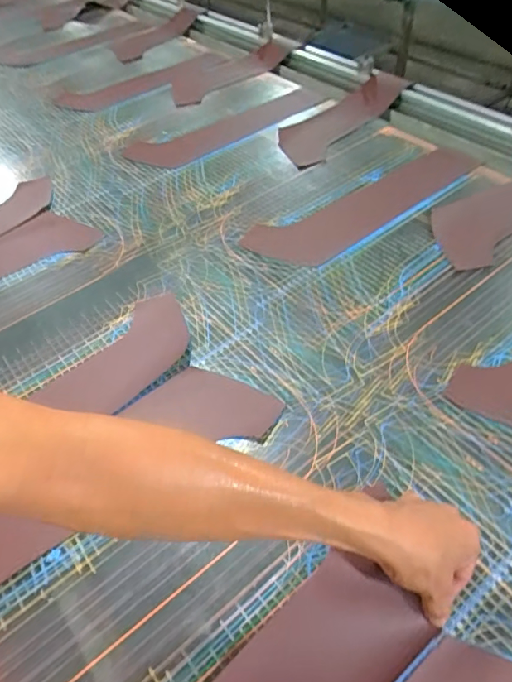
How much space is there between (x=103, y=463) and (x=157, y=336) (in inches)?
13.63

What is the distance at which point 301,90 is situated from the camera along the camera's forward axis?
100.8cm

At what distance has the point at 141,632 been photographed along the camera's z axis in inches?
17.16

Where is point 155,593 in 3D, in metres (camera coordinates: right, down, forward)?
(-0.095, 0.238, 0.456)

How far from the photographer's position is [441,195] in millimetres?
772

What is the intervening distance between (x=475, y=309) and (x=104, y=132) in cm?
80.4

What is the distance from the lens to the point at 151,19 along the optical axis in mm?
1364

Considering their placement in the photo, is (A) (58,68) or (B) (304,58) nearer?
(B) (304,58)

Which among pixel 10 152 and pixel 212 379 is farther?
pixel 10 152

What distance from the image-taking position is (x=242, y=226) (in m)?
0.782

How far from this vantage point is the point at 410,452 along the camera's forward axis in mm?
518

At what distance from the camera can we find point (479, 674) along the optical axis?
388mm

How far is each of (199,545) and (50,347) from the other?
0.345 m

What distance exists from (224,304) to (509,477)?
403 millimetres

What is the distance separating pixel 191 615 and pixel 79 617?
0.106 m

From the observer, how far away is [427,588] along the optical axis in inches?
14.69

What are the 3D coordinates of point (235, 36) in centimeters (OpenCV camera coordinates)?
(-4.7, -70.8, 112.2)

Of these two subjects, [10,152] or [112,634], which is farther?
[10,152]

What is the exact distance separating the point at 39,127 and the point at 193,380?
0.779m

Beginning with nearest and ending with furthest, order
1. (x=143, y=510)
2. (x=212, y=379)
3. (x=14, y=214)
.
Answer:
(x=143, y=510) < (x=212, y=379) < (x=14, y=214)

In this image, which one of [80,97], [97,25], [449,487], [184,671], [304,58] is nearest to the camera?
[184,671]

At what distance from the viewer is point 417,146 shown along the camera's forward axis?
853 mm

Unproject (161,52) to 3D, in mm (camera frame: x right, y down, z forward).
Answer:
(-237, -729, 1222)
